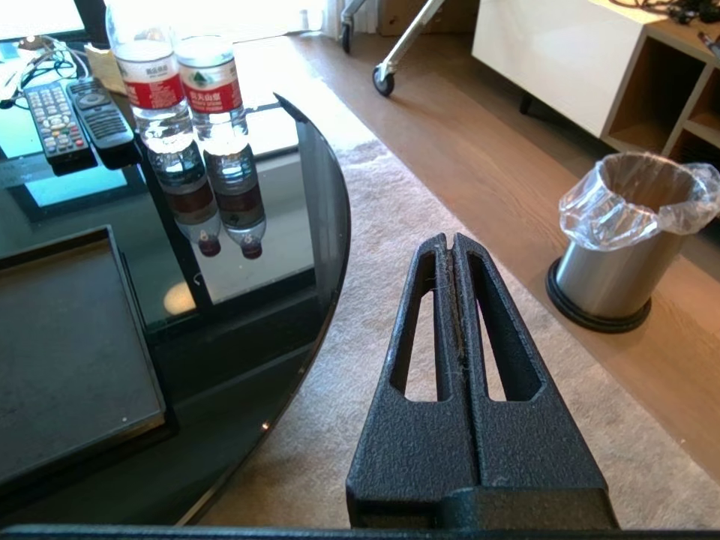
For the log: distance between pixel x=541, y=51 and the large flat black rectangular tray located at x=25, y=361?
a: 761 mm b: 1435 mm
b
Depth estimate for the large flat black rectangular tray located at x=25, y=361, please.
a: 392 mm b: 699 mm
a
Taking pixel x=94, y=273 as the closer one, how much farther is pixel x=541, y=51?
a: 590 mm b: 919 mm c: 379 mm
b
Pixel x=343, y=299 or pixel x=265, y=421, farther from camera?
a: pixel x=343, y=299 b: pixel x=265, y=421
a
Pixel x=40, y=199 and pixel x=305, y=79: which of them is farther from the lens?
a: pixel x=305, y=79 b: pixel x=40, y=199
a
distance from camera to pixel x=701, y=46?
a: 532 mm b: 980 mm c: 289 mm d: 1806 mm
b
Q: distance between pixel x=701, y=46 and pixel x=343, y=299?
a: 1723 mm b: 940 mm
b
